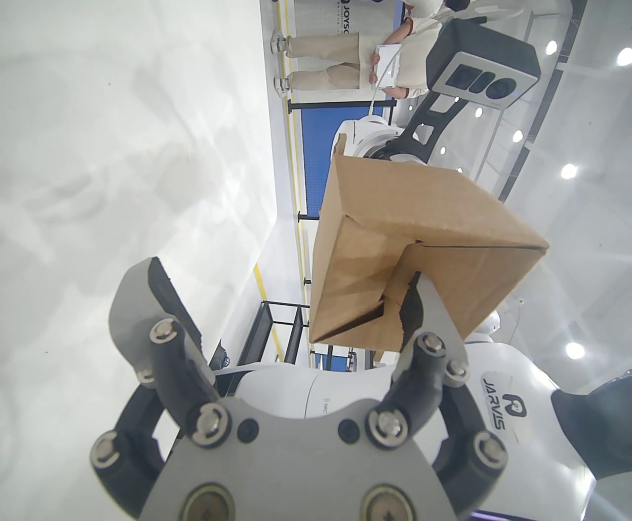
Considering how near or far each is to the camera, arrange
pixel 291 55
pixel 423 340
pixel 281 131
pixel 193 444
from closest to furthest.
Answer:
1. pixel 193 444
2. pixel 423 340
3. pixel 291 55
4. pixel 281 131

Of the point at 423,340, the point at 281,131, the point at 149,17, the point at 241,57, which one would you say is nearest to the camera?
the point at 423,340

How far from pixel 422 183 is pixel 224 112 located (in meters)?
0.360

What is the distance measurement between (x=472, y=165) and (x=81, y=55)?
591.0 centimetres

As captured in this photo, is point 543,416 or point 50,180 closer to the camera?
point 50,180

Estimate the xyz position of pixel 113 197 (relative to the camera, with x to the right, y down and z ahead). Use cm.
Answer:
(-16.4, -5.9, 19.9)

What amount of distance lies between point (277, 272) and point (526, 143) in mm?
4347

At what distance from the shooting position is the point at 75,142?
0.161 meters

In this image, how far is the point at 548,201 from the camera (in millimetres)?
3174

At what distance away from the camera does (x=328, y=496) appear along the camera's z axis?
0.156 feet

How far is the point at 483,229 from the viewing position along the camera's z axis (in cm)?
8.6

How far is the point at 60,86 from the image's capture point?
0.142m

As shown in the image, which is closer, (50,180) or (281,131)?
(50,180)

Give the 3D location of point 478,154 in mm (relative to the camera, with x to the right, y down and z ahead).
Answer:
(3369, -2104, 4323)

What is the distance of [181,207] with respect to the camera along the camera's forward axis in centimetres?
29.1

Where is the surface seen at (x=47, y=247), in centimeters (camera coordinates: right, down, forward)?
(-17.6, -1.2, 15.2)

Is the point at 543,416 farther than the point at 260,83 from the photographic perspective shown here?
No

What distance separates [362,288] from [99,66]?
25.6 centimetres

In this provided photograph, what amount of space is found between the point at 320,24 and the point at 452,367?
3063mm

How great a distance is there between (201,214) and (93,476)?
0.305 meters

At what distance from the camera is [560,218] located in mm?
3002

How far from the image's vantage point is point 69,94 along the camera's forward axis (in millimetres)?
150

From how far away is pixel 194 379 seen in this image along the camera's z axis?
0.065 metres
